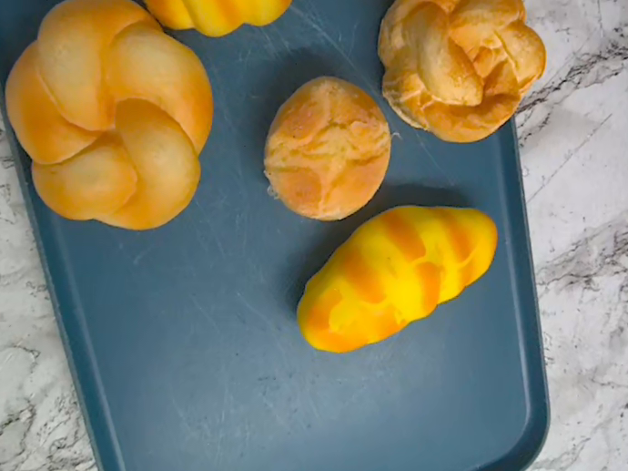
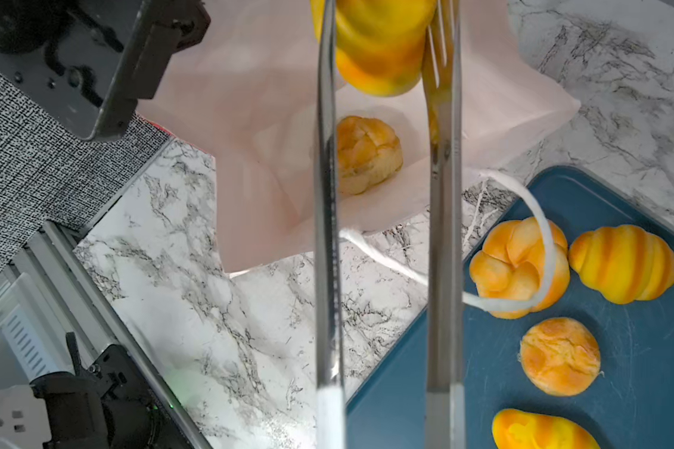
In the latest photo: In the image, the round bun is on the right.
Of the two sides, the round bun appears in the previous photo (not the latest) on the right.
